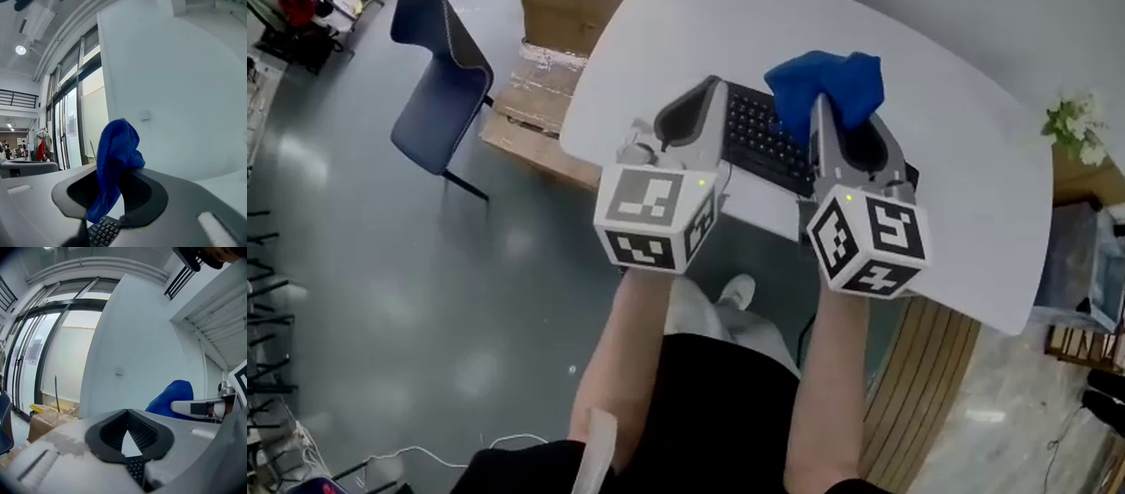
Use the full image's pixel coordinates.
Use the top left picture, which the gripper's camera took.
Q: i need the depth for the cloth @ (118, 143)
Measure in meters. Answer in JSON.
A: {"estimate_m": 0.09}
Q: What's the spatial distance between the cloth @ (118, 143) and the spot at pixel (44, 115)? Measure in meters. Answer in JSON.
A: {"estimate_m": 4.68}
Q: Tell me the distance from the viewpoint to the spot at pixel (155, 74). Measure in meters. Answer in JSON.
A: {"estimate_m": 0.69}
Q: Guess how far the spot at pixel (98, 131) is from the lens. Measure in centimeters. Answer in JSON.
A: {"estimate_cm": 141}
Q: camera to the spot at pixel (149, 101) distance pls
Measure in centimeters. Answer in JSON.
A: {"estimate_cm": 71}
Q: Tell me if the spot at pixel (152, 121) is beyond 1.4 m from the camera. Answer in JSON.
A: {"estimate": false}
